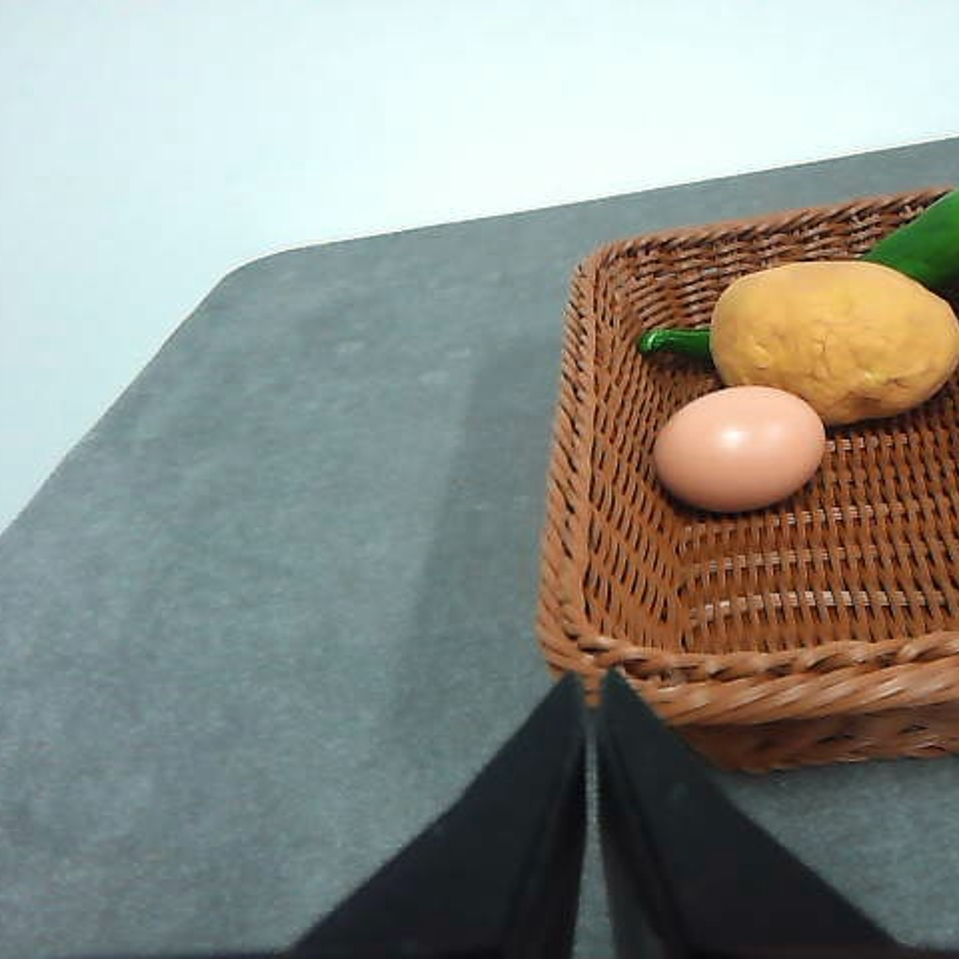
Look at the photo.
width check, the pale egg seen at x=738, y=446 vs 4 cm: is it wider Yes.
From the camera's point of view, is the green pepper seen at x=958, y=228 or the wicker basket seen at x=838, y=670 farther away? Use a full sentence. Between the green pepper seen at x=958, y=228 and the wicker basket seen at x=838, y=670, the one that lies farther from the camera is the green pepper.
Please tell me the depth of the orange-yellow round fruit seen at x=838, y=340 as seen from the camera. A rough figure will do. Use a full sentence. In this image, the depth of the orange-yellow round fruit seen at x=838, y=340 is roughly 32 cm.
